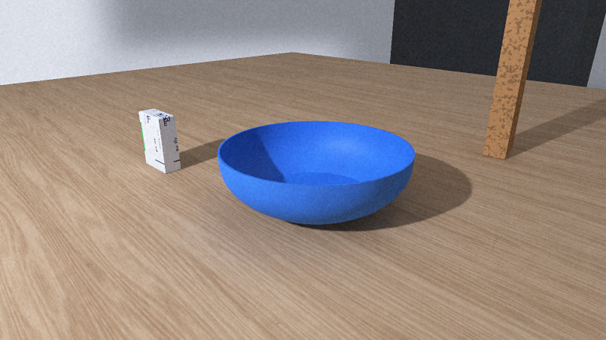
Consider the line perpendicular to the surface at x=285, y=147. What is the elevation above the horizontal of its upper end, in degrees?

About 30°.

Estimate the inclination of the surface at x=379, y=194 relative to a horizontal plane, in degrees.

About 80°.

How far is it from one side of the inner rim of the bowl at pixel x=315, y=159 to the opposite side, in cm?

About 13.4 cm.

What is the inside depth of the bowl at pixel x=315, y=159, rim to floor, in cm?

About 3.8 cm.

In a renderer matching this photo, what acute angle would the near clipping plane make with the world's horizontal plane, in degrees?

About 68°.

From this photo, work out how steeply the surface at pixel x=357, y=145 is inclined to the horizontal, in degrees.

About 68°.

